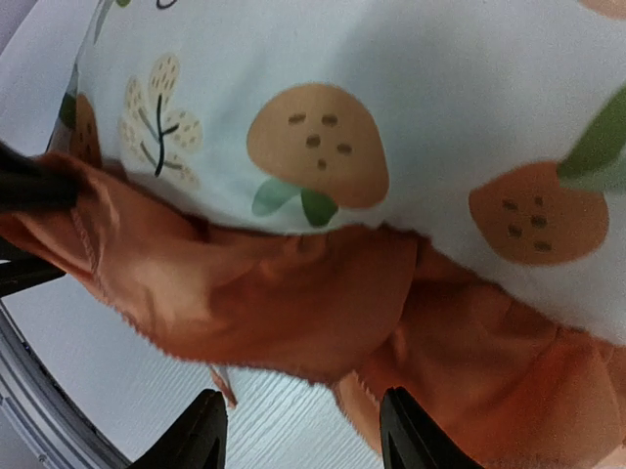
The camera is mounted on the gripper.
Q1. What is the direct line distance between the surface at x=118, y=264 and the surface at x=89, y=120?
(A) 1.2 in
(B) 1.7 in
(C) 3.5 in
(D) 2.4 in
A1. (D) 2.4 in

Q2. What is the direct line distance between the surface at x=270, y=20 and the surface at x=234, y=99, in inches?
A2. 0.8 in

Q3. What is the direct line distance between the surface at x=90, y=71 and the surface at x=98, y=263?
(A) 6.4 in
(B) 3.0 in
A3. (B) 3.0 in

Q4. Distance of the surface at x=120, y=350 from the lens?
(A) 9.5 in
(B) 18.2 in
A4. (A) 9.5 in

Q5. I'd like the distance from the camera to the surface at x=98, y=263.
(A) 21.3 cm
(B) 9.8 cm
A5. (B) 9.8 cm

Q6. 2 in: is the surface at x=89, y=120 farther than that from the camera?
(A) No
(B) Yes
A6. (B) Yes

